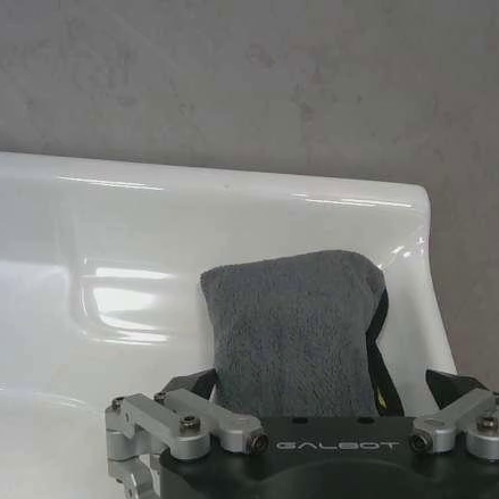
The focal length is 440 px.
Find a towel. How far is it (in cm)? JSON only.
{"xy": [293, 330], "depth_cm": 21.3}
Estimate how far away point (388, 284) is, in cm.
25.9
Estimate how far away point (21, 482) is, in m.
0.222
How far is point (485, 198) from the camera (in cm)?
30.5
